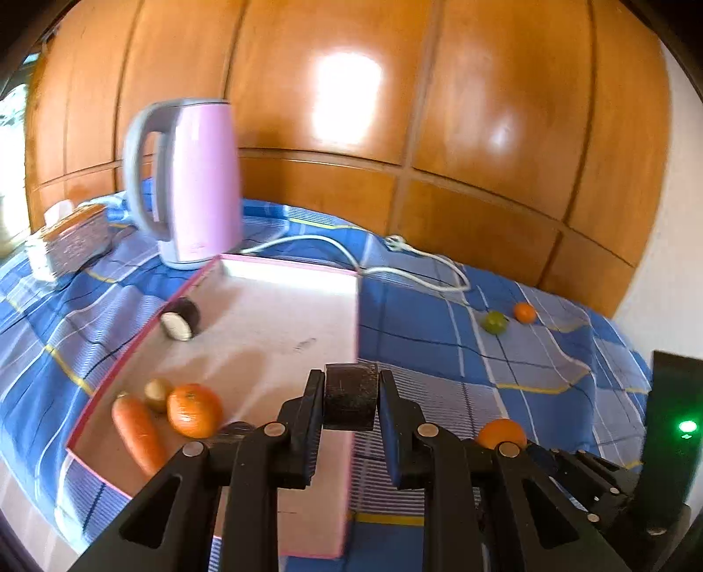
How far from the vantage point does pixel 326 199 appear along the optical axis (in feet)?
1.624

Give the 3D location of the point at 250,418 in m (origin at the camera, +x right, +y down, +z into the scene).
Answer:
(-0.073, 0.082, 0.177)

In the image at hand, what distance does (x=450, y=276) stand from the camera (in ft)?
1.449

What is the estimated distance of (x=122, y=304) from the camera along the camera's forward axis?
0.245 metres

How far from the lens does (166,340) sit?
0.216 metres

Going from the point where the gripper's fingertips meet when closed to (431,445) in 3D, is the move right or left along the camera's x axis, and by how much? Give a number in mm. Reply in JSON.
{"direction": "right", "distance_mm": 24}

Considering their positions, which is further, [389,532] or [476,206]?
[476,206]

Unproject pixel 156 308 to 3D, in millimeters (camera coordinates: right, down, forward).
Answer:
(-226, 3, 257)

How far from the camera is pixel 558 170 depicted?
0.385 metres

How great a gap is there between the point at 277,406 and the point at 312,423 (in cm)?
12.2

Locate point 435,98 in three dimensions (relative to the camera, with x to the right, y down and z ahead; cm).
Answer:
(15.5, -37.5, 36.2)

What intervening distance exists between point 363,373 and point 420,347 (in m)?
0.196

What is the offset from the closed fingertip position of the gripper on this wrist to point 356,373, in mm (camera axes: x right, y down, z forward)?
(3, -7, -21)

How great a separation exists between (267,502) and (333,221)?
0.502 meters

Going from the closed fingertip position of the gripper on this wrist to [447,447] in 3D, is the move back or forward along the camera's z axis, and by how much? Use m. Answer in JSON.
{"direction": "back", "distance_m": 0.064}

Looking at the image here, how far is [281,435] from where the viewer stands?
7.2 cm

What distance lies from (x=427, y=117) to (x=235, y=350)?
48.0 centimetres

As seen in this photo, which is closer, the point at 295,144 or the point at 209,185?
the point at 209,185

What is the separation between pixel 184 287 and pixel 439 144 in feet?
1.538

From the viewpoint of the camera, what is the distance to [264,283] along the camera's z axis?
0.328m

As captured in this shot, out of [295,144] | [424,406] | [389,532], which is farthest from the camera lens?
[295,144]

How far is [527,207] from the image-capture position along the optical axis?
44.6 centimetres

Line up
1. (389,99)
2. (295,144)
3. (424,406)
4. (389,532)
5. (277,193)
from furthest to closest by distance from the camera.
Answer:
(277,193) → (295,144) → (389,99) → (424,406) → (389,532)

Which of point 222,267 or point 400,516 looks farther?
point 222,267

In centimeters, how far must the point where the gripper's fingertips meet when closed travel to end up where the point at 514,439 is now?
12.3

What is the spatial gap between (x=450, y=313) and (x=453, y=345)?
6.3cm

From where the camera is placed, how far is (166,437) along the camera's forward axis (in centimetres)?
14.1
